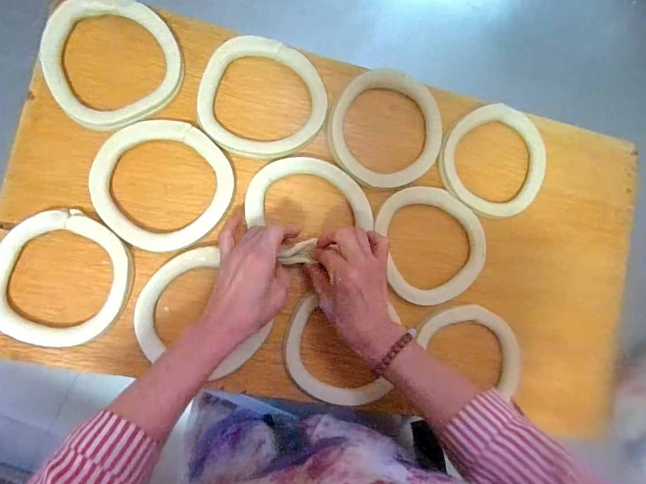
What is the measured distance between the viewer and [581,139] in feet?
1.713

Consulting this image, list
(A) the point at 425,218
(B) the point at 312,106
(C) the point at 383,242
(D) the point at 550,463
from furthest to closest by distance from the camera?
(A) the point at 425,218, (B) the point at 312,106, (C) the point at 383,242, (D) the point at 550,463

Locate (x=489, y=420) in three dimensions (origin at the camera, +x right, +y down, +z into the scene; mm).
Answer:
(143, 154, 324)

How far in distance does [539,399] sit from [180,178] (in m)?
0.553

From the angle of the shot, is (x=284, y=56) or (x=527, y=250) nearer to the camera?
(x=284, y=56)

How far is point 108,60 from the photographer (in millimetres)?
407

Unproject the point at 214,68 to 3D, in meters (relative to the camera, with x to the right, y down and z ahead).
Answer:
(-0.129, -0.207, 0.422)

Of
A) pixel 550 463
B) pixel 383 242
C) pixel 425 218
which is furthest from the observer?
pixel 425 218

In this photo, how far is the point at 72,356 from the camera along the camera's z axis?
1.304ft

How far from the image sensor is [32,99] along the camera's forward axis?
0.389 meters

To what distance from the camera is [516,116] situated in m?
0.490

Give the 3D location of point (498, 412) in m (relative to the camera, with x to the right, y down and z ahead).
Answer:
(0.154, 0.150, 0.330)

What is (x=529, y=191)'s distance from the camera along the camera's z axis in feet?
1.624

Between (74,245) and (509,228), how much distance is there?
1.856ft

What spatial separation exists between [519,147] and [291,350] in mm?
405

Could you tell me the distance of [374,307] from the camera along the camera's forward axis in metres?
0.373

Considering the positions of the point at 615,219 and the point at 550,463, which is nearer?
the point at 550,463

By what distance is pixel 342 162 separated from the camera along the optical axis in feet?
1.484

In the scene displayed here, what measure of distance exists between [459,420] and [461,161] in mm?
315

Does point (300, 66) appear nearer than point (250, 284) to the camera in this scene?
No

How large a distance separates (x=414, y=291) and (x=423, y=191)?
127 mm

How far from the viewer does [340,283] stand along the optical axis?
0.361 m

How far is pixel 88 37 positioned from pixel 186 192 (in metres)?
0.206
